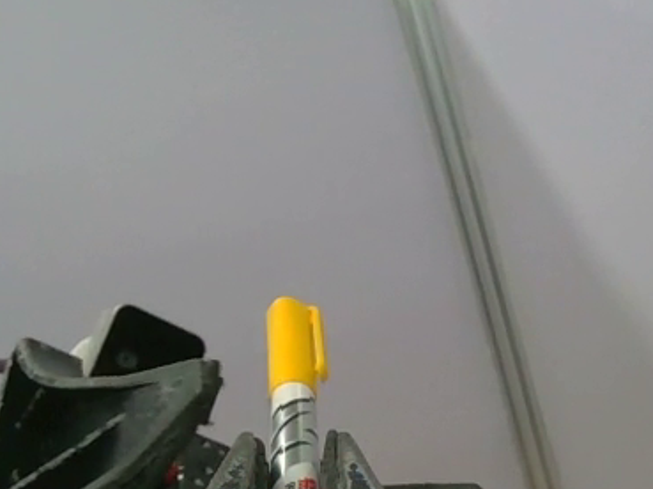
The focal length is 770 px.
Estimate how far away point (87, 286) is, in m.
0.753
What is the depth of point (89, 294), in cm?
75.4
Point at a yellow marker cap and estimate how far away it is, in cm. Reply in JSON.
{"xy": [294, 321], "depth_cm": 19.4}
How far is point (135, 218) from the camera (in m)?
0.779
